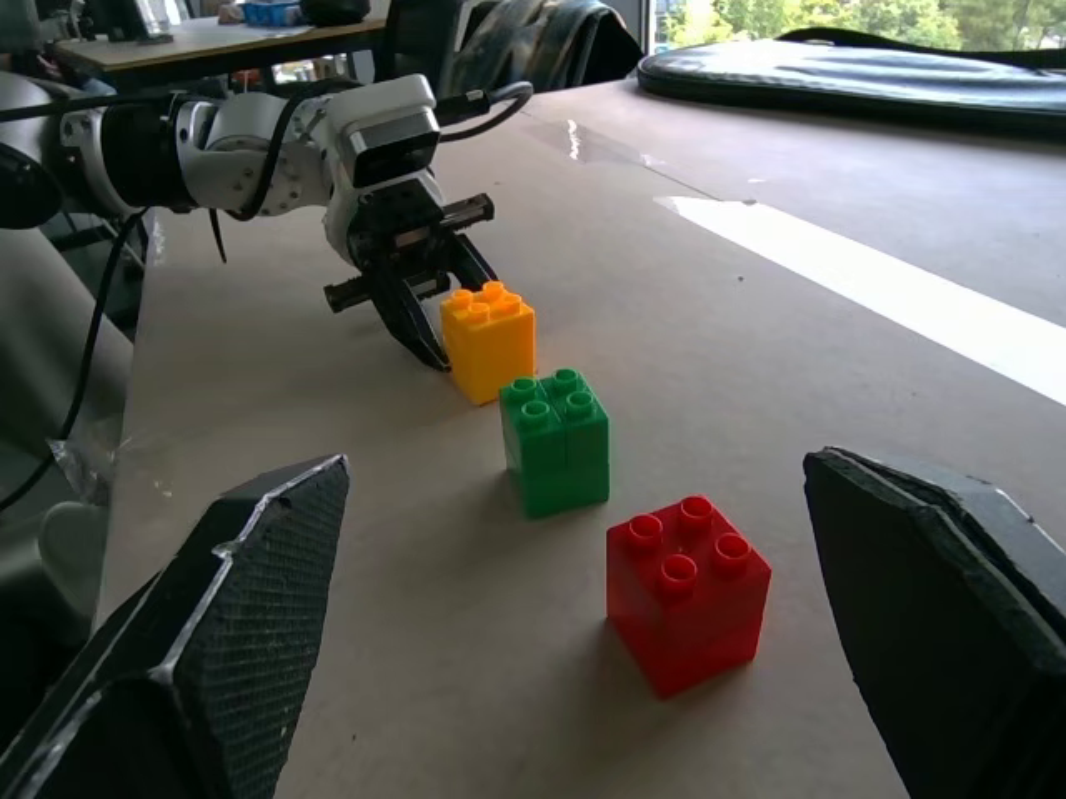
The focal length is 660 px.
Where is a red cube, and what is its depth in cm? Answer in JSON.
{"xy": [687, 578], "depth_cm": 15.5}
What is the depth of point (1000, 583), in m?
0.06
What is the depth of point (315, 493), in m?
0.09
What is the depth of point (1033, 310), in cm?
30.2
